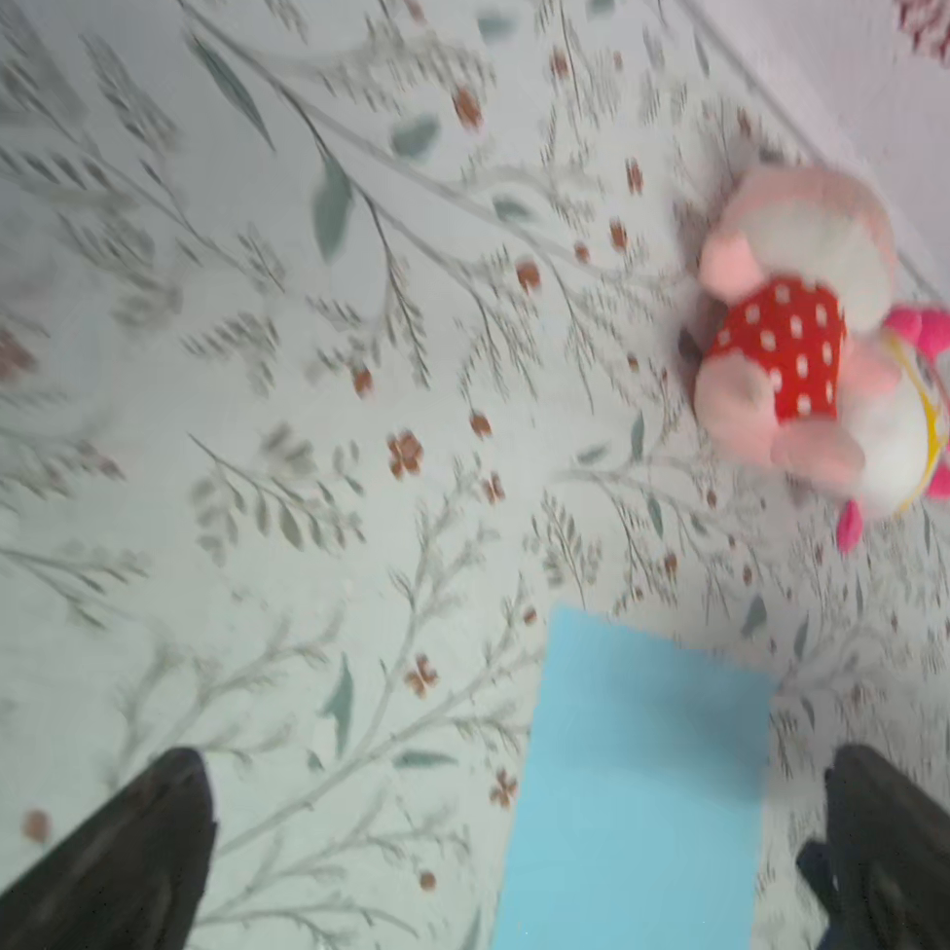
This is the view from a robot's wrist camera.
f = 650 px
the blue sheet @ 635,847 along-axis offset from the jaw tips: 131 millimetres
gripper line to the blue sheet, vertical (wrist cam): Down: 230 millimetres
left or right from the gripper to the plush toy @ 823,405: Right
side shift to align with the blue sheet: Right: 56 millimetres
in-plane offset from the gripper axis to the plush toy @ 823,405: Right: 167 millimetres, then down: 69 millimetres
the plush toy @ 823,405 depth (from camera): 355 millimetres
